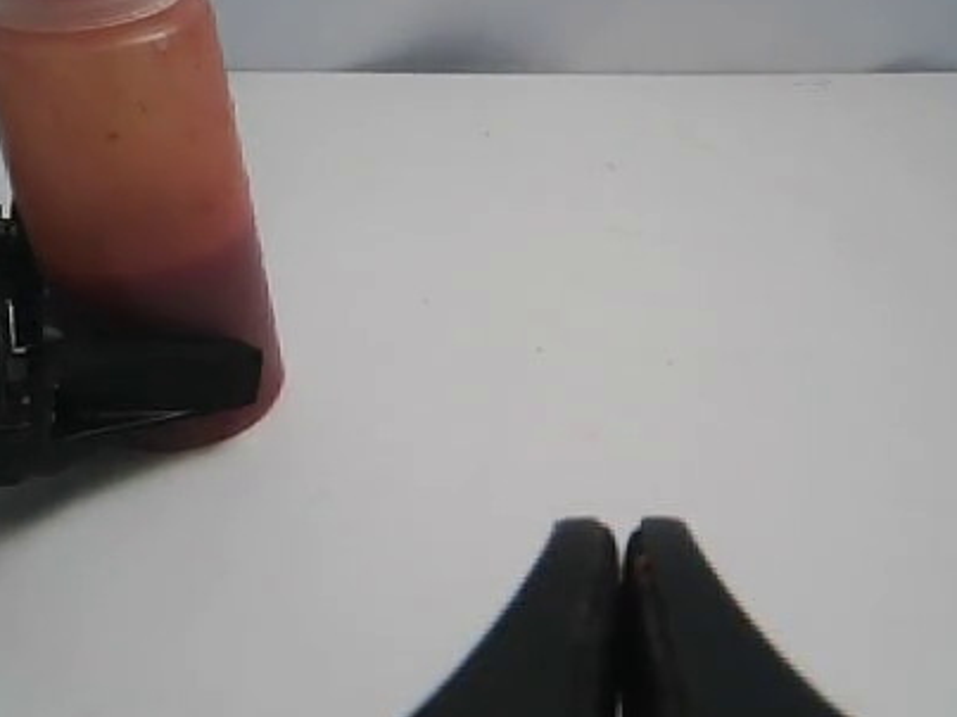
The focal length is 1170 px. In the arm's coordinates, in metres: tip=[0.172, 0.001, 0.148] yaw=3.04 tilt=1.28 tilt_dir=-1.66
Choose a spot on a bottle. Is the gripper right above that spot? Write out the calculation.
Bottle: pixel (119, 124)
Spot straight below the gripper: below the picture
Gap right in the picture ≈ -0.149 m
Gap up in the picture ≈ 0.253 m
Picture right, in the arm's axes = (cos(yaw), sin(yaw)) = (cos(3.04), sin(3.04)) = (-0.995, 0.101)
Picture up, in the arm's axes = (-sin(yaw), cos(yaw)) = (-0.101, -0.995)
Move = gap right × picture right + gap up × picture up = -0.149 × (-0.995, 0.101) + 0.253 × (-0.101, -0.995) = (0.123, -0.267) m
Goal = tip + move = (0.172, 0.001) + (0.123, -0.267) = (0.295, -0.266) m
Distance to move = √(0.123² + (-0.267)²) = 0.294 m
Lined up (within 0.02 m)? 0.294 ≥ 0.02, so no
